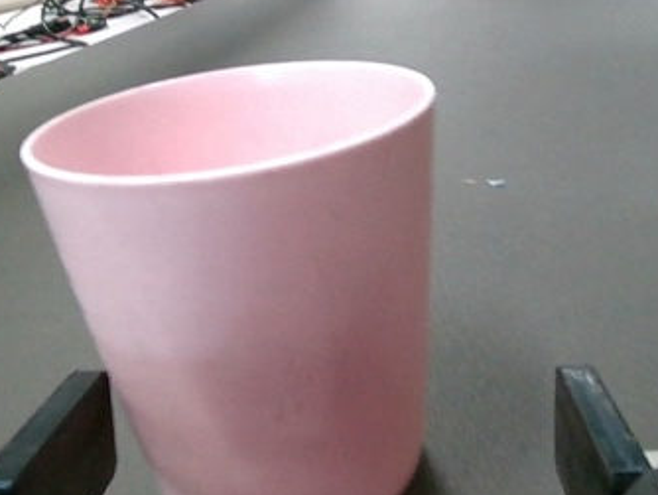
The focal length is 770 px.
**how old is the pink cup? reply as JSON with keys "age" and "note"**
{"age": null, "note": "can't tell the cup's age from a photo"}

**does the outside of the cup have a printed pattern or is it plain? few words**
plain, no printed pattern

**The cup seen at column 247, row 304, left of the hand or right of it?**
Looks like left.

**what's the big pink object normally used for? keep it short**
holding drinks

